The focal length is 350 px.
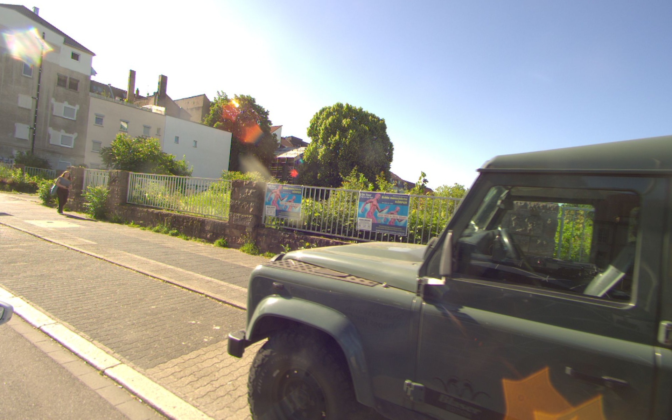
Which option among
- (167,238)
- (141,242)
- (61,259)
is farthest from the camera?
(167,238)

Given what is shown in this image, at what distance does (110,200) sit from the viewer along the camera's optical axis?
42.5 feet

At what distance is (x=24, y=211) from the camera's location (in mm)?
13148

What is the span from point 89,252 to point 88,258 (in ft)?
1.53

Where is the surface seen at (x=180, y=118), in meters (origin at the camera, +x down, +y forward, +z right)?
(-17.06, 60.85, -27.73)

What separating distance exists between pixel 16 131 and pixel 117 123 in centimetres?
1128

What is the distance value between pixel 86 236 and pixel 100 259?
3133 mm

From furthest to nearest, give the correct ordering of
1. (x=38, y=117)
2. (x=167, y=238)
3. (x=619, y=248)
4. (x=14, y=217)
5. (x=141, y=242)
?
(x=38, y=117)
(x=14, y=217)
(x=167, y=238)
(x=141, y=242)
(x=619, y=248)

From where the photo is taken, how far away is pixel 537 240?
1548mm

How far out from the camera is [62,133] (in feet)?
150

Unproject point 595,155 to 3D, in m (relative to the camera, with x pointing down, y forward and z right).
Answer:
(-0.26, 1.45, 1.08)

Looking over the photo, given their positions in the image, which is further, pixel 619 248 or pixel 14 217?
pixel 14 217

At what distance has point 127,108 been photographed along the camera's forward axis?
168ft

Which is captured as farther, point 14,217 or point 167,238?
point 14,217

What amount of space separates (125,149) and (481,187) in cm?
3315

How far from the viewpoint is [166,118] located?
180ft

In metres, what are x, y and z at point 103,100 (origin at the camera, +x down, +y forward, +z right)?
(-16.33, 49.20, -33.32)

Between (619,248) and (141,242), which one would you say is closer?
(619,248)

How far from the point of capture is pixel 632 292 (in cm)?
193

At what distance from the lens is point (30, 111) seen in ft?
141

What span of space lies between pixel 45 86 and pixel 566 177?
59119mm

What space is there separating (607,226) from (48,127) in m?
58.6

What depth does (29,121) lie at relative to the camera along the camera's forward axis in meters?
42.9
